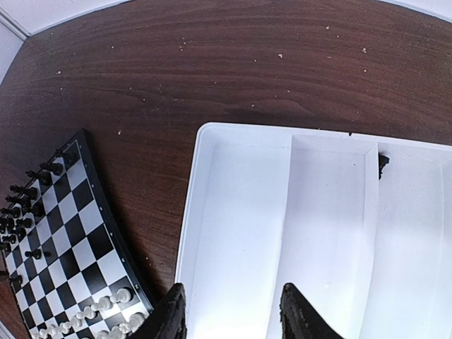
(1) Would a 20 cm advance of the TCP along its approach vector fall short of the chessboard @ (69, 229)?
Solution: No
(2) Report the distance the white tray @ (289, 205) lies ahead of the fingertips along the gripper's heading. Answer in cm. Roughly is fine.
Solution: 12 cm
(3) How far ahead along the tool axis is the black pawn @ (52, 167) from the TCP? Answer in cm. Roughly is fine.
Solution: 18 cm
